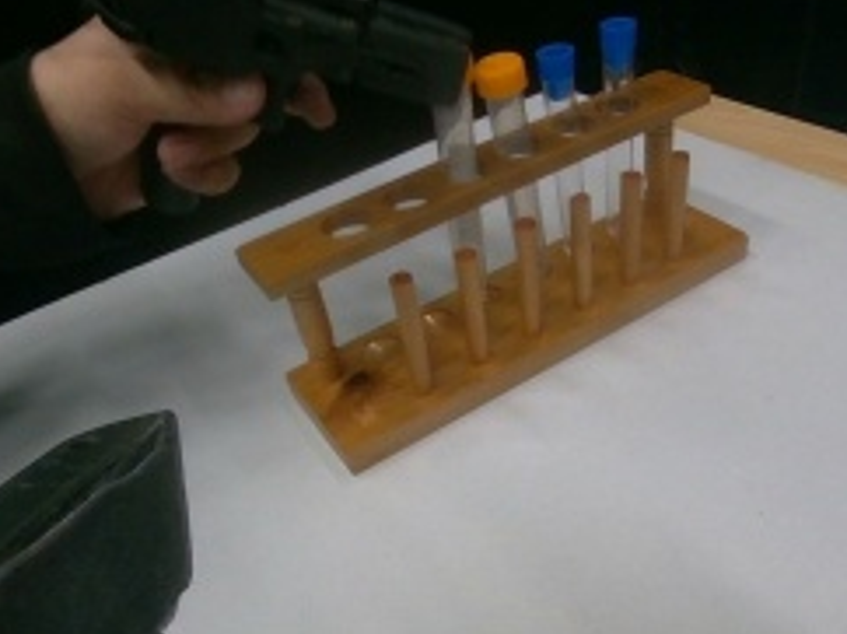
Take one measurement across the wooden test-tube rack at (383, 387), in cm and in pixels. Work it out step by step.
Actual span ≈ 19.2 cm
Opposite edges: (310, 353), (683, 193)
Span in pixels = √((683 − 310)² + (353 − 193)²) = 406 px
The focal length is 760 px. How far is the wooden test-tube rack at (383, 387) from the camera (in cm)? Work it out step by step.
Depth = focal length × actual span ÷ span in pixels = 760 × 19.2 ÷ 406 = 35.9 cm
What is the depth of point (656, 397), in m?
0.338
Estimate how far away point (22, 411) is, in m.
0.390
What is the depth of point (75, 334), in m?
0.436
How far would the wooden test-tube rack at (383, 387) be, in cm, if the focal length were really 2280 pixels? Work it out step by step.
Depth = focal length × actual span ÷ span in pixels = 2280 × 19.2 ÷ 406 = 107.8 cm
